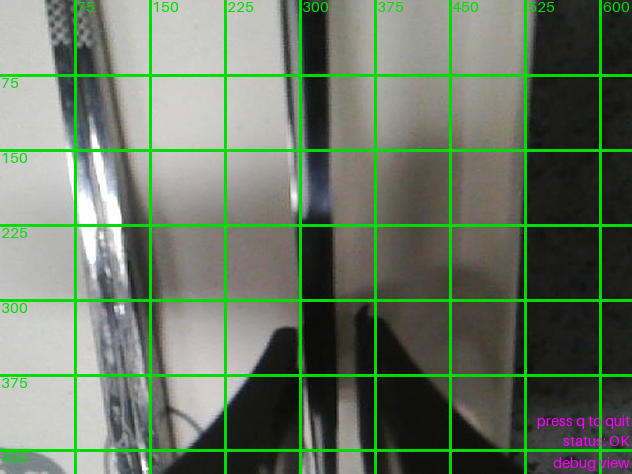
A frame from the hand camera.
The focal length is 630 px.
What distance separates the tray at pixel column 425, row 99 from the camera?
I'd estimate 111 mm.

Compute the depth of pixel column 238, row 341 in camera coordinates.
Roughly 135 mm.

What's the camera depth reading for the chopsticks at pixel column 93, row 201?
128 mm or so.

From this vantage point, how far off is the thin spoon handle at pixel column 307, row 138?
Maybe 114 mm.

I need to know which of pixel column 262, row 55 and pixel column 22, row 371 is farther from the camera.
Pixel column 22, row 371 is more distant.

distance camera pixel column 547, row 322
Maybe 127 mm.

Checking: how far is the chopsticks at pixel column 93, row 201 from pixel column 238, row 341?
They're about 41 mm apart.

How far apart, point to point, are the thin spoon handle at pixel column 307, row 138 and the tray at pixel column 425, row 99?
I get 22 mm.

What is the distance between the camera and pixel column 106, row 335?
I'd estimate 138 mm.

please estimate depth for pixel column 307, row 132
Roughly 114 mm from the viewpoint.

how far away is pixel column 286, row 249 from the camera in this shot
127 mm, roughly.

